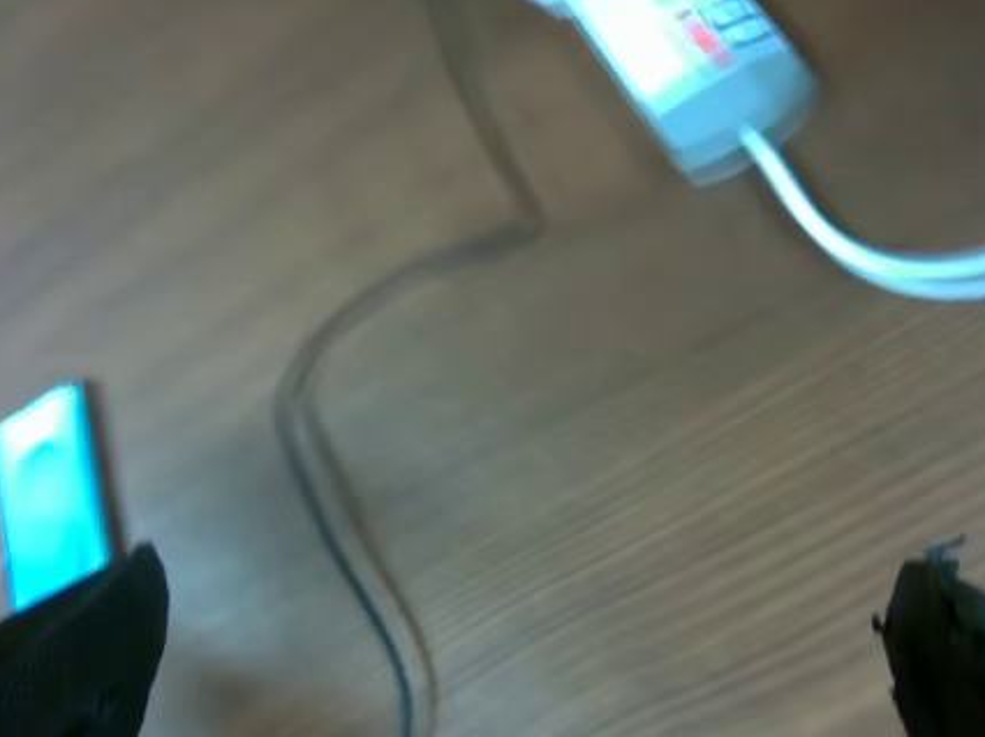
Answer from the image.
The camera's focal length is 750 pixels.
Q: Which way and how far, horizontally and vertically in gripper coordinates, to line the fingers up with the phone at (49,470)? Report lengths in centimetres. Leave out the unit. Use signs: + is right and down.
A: -26.7, 17.7
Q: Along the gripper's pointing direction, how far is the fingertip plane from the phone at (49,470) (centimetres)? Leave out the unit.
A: 26.7
